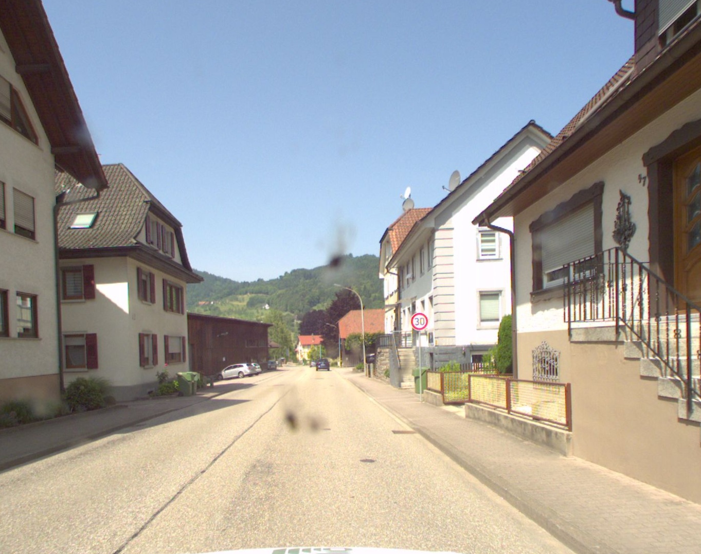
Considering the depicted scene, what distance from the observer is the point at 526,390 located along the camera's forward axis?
845cm

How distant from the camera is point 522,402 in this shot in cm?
861

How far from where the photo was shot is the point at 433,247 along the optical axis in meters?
21.7

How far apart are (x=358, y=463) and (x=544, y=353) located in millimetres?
5158

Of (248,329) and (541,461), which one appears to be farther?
(248,329)

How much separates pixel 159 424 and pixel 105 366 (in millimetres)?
9985

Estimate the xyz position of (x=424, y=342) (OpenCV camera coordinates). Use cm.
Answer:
(336, 314, 2377)

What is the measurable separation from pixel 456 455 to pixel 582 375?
210 centimetres

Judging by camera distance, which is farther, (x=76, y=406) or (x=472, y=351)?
(x=472, y=351)

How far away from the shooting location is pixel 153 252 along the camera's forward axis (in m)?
21.8

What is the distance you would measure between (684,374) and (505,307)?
617 inches

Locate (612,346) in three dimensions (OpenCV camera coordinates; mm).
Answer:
(3005, 838, 6051)

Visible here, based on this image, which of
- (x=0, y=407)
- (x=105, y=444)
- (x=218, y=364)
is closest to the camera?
(x=105, y=444)

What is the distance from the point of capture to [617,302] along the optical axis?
317 inches

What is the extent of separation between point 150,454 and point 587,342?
6798mm

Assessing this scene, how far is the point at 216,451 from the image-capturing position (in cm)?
783

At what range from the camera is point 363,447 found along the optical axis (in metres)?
8.37

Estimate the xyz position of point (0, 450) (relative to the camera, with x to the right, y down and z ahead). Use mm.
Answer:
(-6254, 3012, 7974)

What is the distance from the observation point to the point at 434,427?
1003 cm

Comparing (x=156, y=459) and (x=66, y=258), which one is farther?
(x=66, y=258)

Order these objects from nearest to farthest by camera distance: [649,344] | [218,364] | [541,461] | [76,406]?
[649,344] < [541,461] < [76,406] < [218,364]

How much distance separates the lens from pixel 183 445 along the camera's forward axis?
8.56m

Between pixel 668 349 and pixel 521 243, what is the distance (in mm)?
6608
